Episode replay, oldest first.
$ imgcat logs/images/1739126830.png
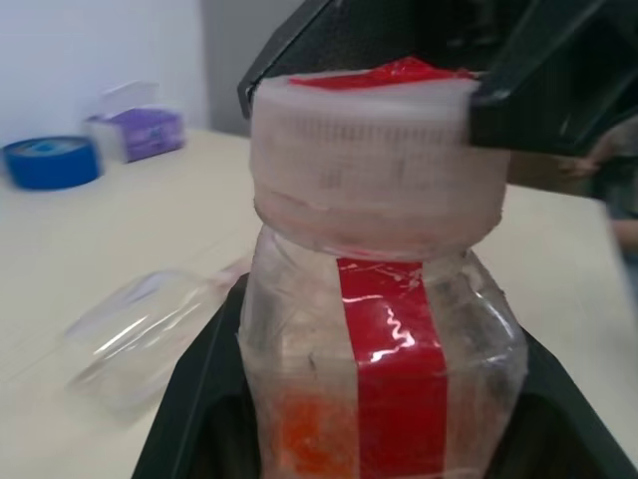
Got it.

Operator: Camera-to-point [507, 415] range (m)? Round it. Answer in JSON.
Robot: {"estimate_m": 0.06}
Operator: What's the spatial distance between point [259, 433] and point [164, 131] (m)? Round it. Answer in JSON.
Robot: {"estimate_m": 0.72}
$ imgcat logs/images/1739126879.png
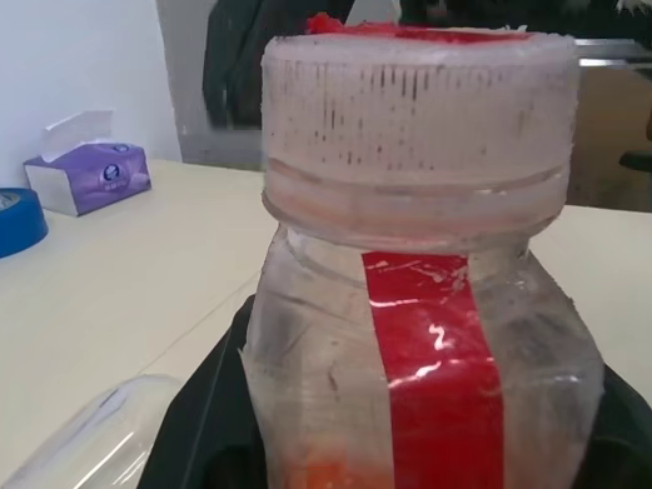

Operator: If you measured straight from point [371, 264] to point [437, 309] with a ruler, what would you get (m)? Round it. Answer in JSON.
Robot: {"estimate_m": 0.01}
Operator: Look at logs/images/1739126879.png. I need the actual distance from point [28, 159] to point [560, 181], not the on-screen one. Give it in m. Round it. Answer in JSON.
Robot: {"estimate_m": 0.77}
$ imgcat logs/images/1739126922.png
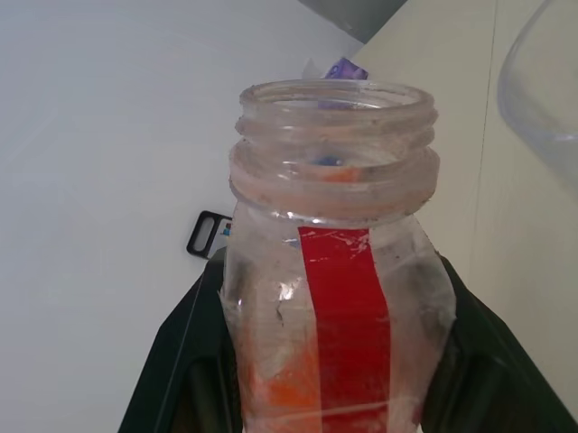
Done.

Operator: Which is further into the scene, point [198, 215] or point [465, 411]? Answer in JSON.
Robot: {"estimate": "point [198, 215]"}
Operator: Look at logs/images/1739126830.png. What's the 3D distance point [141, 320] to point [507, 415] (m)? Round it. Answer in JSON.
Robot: {"estimate_m": 0.30}
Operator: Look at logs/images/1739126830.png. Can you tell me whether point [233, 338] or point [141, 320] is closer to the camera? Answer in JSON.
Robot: {"estimate": "point [233, 338]"}
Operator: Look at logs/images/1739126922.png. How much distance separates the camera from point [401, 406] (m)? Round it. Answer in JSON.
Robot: {"estimate_m": 0.06}
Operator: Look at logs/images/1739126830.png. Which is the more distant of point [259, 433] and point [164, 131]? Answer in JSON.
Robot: {"estimate": "point [164, 131]"}
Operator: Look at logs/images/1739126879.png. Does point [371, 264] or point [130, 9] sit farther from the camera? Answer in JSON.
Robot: {"estimate": "point [130, 9]"}
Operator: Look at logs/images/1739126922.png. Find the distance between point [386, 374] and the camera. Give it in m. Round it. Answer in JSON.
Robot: {"estimate_m": 0.06}
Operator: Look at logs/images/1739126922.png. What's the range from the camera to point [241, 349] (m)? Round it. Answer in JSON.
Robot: {"estimate_m": 0.06}
